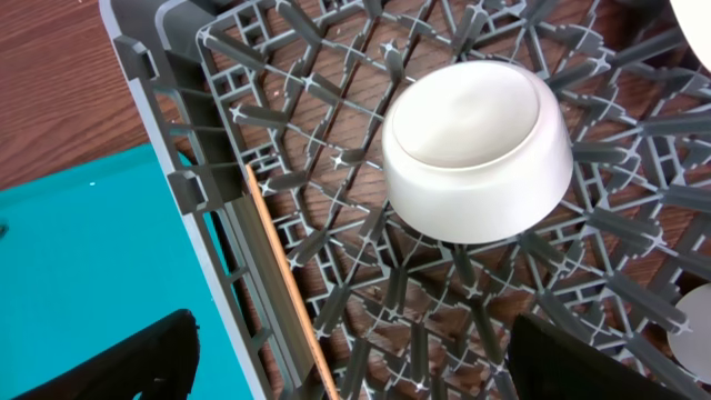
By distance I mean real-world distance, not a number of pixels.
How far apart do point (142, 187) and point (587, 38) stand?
0.40 meters

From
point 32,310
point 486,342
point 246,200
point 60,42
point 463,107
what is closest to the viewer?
point 463,107

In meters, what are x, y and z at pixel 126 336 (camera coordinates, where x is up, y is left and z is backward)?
(-0.148, 0.243, -0.383)

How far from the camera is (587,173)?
276 mm

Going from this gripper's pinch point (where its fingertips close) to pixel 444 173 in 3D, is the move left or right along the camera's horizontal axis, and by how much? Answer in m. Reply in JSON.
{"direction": "right", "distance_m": 0.049}

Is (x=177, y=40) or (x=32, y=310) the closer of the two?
(x=177, y=40)

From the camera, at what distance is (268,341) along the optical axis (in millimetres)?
283

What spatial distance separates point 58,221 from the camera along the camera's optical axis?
1.251ft

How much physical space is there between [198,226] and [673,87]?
1.139ft

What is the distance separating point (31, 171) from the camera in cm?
37.9

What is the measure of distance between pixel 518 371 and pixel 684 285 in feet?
0.92

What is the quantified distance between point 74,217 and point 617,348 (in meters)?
0.52

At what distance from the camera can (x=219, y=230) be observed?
0.33 m

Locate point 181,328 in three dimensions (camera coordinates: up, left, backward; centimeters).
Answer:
(-3.1, 4.1, -8.7)

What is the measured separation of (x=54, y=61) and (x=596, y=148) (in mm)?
484

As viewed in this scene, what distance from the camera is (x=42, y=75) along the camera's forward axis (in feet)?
1.19

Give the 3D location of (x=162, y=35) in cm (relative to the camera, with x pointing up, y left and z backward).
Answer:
(12.3, 14.3, -27.0)

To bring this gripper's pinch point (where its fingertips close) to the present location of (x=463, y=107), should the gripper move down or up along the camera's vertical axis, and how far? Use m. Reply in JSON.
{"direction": "up", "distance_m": 0.087}

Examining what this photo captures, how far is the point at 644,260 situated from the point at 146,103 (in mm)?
389

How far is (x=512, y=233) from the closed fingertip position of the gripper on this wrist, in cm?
14.0

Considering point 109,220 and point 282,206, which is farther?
point 109,220

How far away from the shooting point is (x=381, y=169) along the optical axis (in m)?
0.31

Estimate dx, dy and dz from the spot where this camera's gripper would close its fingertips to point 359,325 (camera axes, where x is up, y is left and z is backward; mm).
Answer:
(-81, -7, -236)

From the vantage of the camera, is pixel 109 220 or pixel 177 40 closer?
pixel 177 40

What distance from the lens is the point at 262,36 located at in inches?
12.22

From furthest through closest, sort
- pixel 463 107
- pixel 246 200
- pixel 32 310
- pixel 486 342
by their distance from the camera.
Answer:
pixel 32 310
pixel 246 200
pixel 486 342
pixel 463 107

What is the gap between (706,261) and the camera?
0.834 feet
